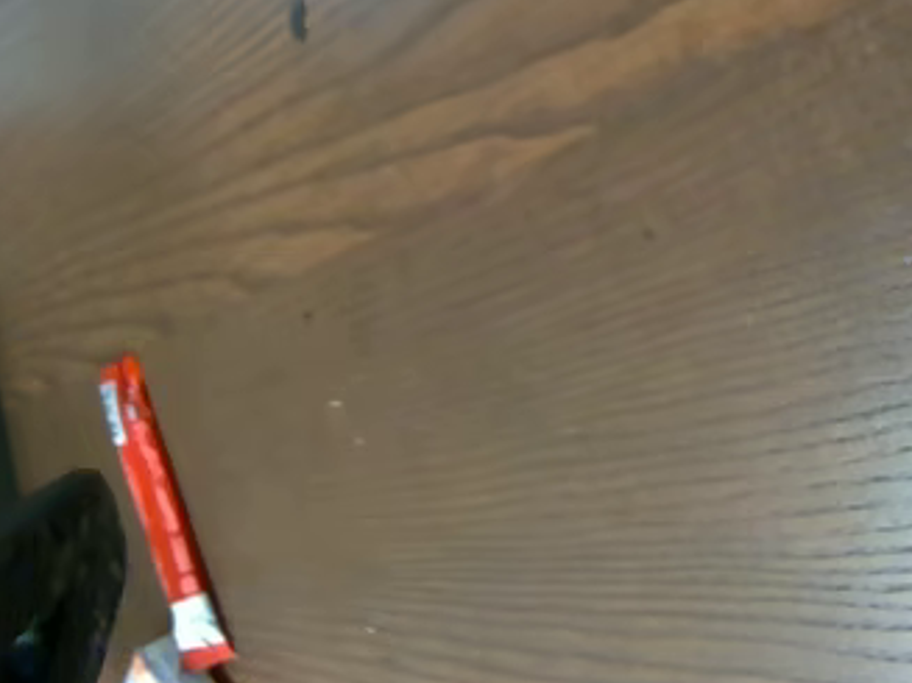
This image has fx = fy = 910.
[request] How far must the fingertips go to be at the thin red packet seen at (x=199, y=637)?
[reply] 421 mm
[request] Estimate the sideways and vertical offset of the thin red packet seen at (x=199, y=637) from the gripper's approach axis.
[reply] left by 177 mm; down by 298 mm
